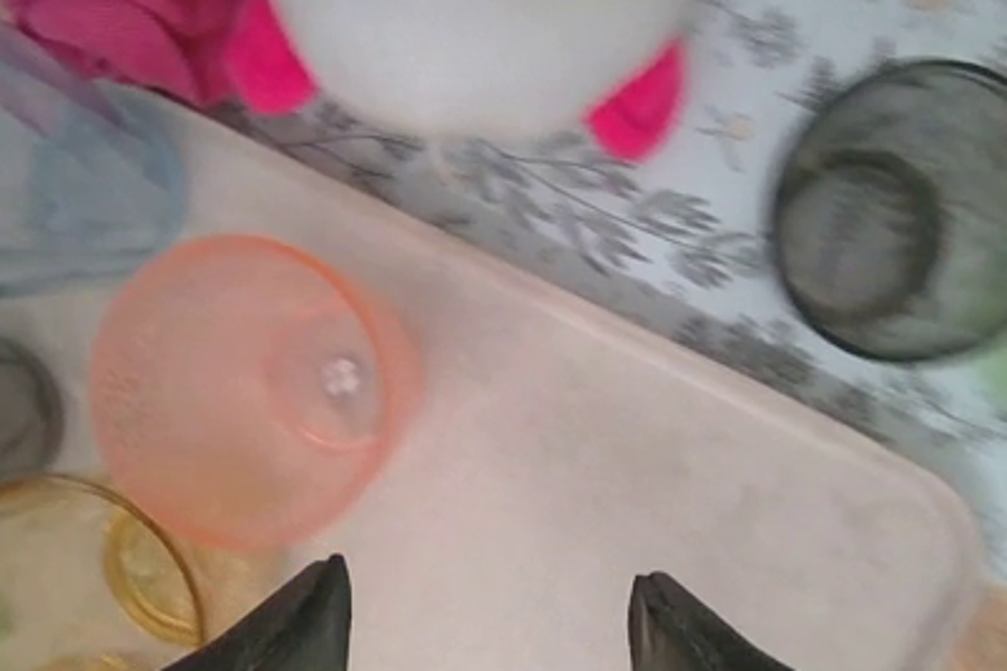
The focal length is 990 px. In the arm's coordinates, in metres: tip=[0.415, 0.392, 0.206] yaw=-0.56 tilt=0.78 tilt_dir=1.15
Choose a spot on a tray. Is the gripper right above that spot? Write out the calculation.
Tray: pixel (581, 453)
Spot straight below the gripper: (567, 464)
Offset right in the picture ≈ 0.005 m
Offset up in the picture ≈ 0.004 m
Picture right, in the arm's axes = (cos(yaw), sin(yaw)) = (cos(-0.56), sin(-0.56)) = (0.847, -0.531)
Picture up, in the arm's axes = (-sin(yaw), cos(yaw)) = (0.531, 0.847)
Move = offset right × picture right + offset up × picture up = 0.005 × (0.847, -0.531) + 0.004 × (0.531, 0.847) = (0.006, 0.001) m
Goal = tip + move = (0.415, 0.392) + (0.006, 0.001) = (0.421, 0.393) m
Distance to move = √(0.006² + 0.001²) = 0.006 m
Lined up (within 0.02 m)? 0.006 < 0.02, so yes
